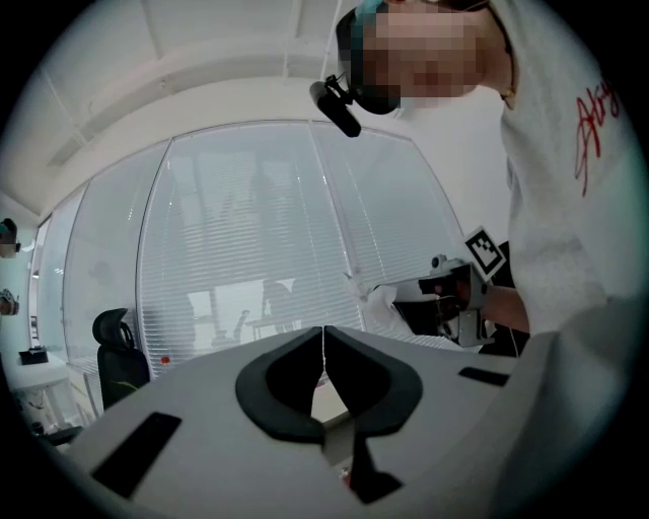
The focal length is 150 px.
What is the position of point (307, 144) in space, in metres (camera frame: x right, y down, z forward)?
(-0.105, -0.779, 0.914)

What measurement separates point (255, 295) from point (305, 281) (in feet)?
0.759

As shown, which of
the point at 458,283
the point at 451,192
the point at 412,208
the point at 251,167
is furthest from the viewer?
the point at 451,192

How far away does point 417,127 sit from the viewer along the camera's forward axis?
1.230 metres

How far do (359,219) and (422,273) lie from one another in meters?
0.509

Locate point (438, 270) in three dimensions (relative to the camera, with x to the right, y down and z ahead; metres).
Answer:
(0.188, 0.022, 0.213)

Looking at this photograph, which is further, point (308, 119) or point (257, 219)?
point (308, 119)

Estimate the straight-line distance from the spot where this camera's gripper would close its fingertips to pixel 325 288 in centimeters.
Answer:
58.7

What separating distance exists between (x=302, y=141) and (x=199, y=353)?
4.453 ft

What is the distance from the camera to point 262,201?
735mm

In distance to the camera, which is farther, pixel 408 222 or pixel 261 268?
pixel 408 222

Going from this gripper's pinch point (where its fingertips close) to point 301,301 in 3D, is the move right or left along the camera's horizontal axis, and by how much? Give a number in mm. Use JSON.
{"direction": "left", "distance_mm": 101}

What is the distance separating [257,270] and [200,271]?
271 mm

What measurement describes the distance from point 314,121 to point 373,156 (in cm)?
56.0

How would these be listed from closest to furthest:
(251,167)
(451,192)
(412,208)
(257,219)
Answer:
(257,219) → (251,167) → (412,208) → (451,192)

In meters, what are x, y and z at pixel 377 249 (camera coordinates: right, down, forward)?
(0.299, -0.037, 0.804)

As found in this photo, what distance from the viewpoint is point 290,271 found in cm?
67.8

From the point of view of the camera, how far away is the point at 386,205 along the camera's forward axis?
0.909 meters

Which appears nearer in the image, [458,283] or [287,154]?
[458,283]

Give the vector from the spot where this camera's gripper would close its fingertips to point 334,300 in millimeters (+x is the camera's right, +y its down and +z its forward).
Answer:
(43, 148, 573)

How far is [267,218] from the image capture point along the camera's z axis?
28.26 inches

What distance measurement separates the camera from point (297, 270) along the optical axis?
2.249ft

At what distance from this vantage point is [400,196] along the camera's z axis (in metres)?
0.963

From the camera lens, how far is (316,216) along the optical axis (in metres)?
0.780

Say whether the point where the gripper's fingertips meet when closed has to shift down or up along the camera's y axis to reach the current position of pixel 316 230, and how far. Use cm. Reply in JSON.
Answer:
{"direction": "up", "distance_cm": 18.5}

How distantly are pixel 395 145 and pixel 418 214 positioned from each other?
0.766 meters

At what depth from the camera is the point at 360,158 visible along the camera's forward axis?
0.980 m
